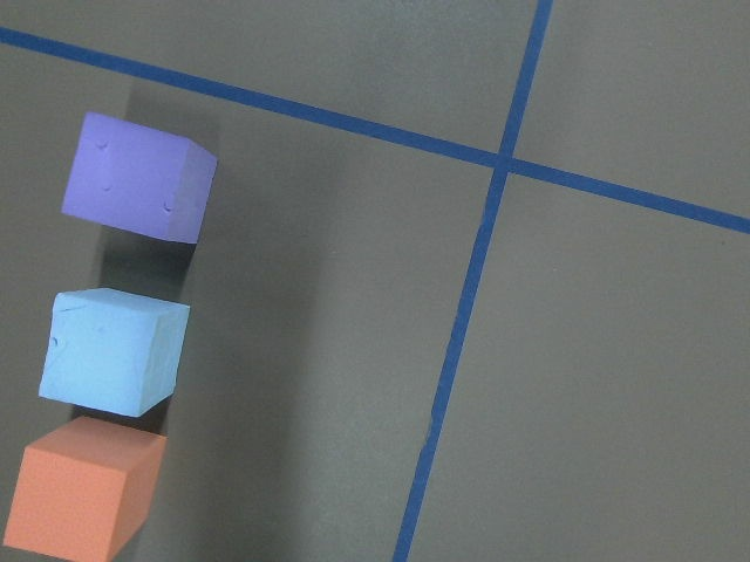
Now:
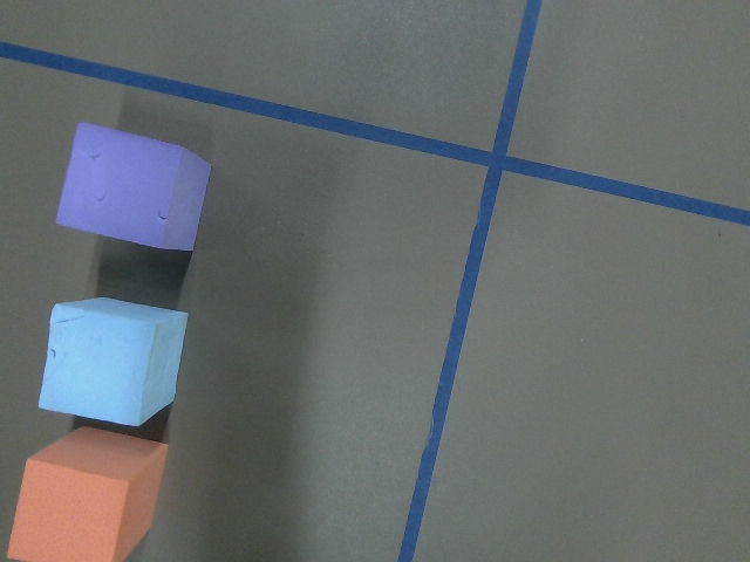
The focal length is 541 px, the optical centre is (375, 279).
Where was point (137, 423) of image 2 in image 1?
[136, 414]
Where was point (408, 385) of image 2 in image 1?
[407, 385]
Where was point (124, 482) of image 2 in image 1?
[122, 473]
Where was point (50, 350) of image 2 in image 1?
[52, 339]
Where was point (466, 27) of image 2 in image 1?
[476, 28]
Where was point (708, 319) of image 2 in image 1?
[709, 327]
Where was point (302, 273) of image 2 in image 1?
[305, 269]
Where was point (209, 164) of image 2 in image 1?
[215, 158]
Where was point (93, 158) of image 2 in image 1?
[100, 148]
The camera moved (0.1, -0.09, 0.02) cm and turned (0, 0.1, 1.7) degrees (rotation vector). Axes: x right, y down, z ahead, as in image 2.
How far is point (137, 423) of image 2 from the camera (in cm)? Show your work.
Match in image 1: (136, 414)
Lens distortion: small
Corrected for the turn = (136, 414) rotated by (0, -0.1, -1.7) degrees = (139, 421)
Parallax in x = 139 − 137 = 2 px, too small to triangulate
Depth by eye ≈ 31.4 cm
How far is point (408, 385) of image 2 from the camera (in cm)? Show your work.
Match in image 1: (407, 385)
Lens distortion: small
Corrected for the turn = (407, 385) rotated by (0, -0.1, -1.7) degrees = (409, 384)
Parallax in x = 409 − 408 = 1 px, too small to triangulate
Depth by eye ≈ 37.8 cm
